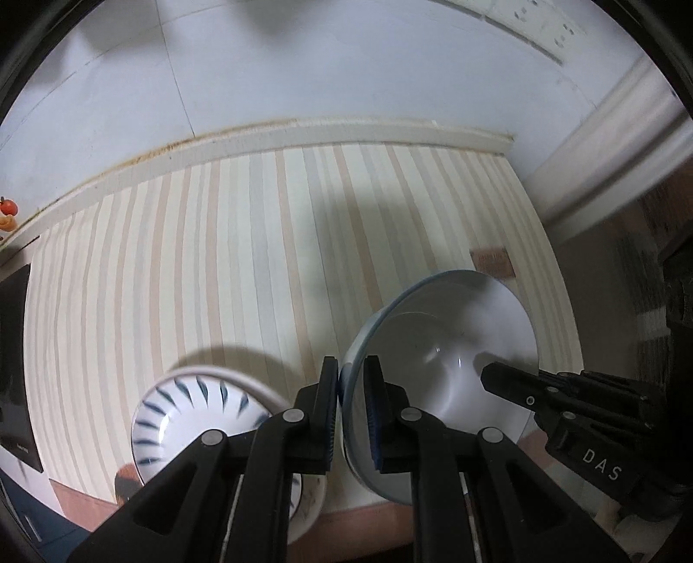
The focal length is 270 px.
**Question:** Looking at this photo, is the surface at (x=161, y=272) farther from the camera than the surface at (x=459, y=130)?
A) Yes
B) No
**Answer:** B) No

**Question:** If I'm looking through this camera, how far away is the surface at (x=553, y=244)?
A) 710 mm
B) 445 mm
C) 1132 mm
D) 279 mm
**Answer:** B) 445 mm

**Question:** What distance is the surface at (x=280, y=374) from the camera at?
A) 69 mm
B) 132 mm
C) 254 mm
**Answer:** C) 254 mm

**Question:** If you measured from the camera, would the surface at (x=161, y=309) or the surface at (x=473, y=139) be closer?
A) the surface at (x=161, y=309)
B) the surface at (x=473, y=139)
**Answer:** A) the surface at (x=161, y=309)

**Question:** If I'm looking through this camera, how far away is the surface at (x=309, y=376)?
A) 546 mm
B) 259 mm
**Answer:** B) 259 mm

